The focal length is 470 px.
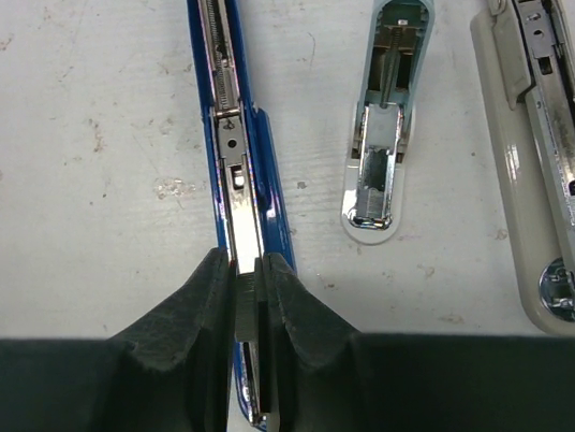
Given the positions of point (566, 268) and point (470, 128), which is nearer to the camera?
point (566, 268)

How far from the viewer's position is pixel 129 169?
9.36 inches

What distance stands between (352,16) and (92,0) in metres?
0.143

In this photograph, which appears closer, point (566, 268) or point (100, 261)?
point (566, 268)

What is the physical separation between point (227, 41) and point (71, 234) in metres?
0.128

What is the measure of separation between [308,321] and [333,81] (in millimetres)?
170

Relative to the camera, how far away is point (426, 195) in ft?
0.737

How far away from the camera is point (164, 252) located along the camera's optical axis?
232mm

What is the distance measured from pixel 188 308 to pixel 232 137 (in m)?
0.126

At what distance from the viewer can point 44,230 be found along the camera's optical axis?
9.40 inches

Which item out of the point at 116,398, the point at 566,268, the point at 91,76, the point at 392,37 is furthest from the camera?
the point at 91,76

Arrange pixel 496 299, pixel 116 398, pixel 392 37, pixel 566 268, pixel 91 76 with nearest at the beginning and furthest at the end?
pixel 116 398 < pixel 392 37 < pixel 566 268 < pixel 496 299 < pixel 91 76

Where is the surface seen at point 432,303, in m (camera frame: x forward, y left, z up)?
(0.220, -0.066, -0.040)

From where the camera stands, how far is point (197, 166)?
0.771ft

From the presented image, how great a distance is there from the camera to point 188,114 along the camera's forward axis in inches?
9.36

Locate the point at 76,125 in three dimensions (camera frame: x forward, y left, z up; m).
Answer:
(0.242, 0.114, 0.049)

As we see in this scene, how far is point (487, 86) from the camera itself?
8.77 inches

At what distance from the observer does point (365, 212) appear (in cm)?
21.1

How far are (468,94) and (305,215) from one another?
97 mm

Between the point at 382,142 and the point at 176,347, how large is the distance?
0.510ft

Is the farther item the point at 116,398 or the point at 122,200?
the point at 122,200

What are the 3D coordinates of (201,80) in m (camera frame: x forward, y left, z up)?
(0.213, 0.040, 0.063)

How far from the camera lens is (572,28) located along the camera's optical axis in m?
0.226
